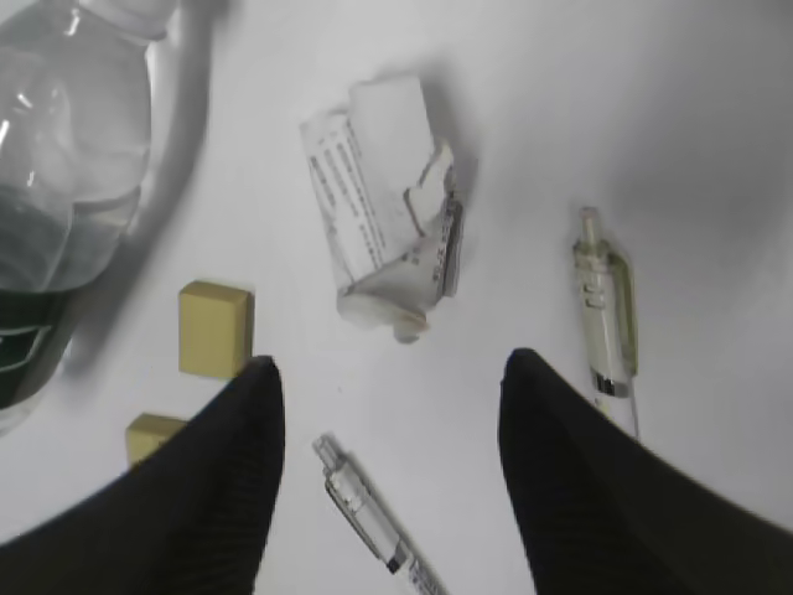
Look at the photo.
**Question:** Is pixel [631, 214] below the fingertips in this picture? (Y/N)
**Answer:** N.

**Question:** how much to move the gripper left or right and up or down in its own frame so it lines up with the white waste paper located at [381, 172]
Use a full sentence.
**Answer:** The in-plane displacement from the gripper axis to the white waste paper located at [381, 172] amounts to 0.2 centimetres to the left and 3.0 centimetres up.

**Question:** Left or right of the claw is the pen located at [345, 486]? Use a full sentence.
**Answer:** From the hand's current position, the pen located at [345, 486] is to the left.

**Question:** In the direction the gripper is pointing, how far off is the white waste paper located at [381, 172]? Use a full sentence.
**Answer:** The approach-axis offset between the TCP and the white waste paper located at [381, 172] is 6.1 centimetres.

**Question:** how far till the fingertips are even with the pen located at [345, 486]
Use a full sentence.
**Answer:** Ignoring sideways offset, the pen located at [345, 486] is ahead of the fingertips along the tool axis by 8.0 centimetres.

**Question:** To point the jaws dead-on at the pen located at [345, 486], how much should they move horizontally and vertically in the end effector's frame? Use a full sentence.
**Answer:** Aligning the claw with the pen located at [345, 486] in the end effector's frame takes 1.7 centimetres to the left and 9.7 centimetres down.

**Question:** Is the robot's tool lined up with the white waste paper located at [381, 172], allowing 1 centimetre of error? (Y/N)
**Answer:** N

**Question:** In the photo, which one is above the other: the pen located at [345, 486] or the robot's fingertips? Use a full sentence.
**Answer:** In the photo, the robot's fingertips are above the pen located at [345, 486].

